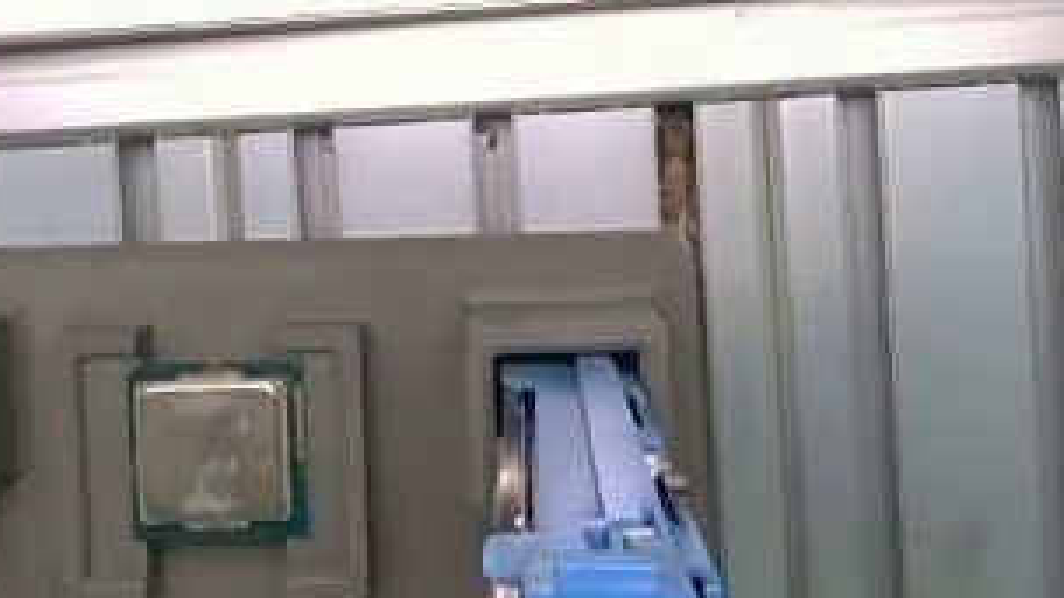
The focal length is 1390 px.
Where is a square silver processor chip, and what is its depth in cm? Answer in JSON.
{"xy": [211, 428], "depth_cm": 28.9}
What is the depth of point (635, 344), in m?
0.275
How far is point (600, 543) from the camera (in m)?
0.150
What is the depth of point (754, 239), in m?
0.305
